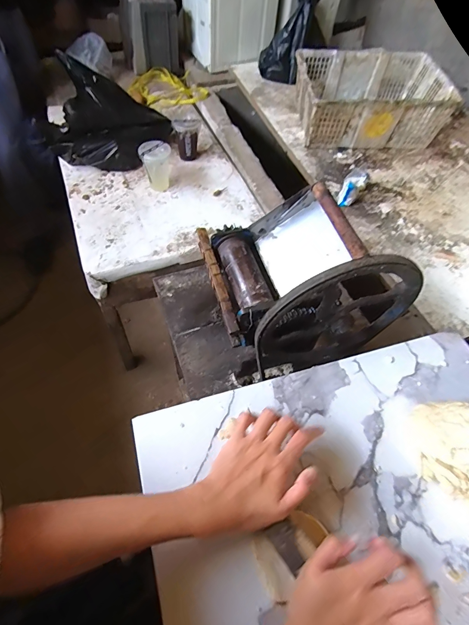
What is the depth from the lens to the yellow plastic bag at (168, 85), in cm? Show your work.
Edge pixels: (133, 81), (203, 100)
True size across the line of sight ≈ 30.4 cm
Size in the image = √((203 − 133)² + (100 − 81)²) = 73 px
Focal length ≈ 340 px
Distance from the camera = focal length × true size ÷ size in the image = 340 × 30.4 ÷ 73 = 141.6 cm
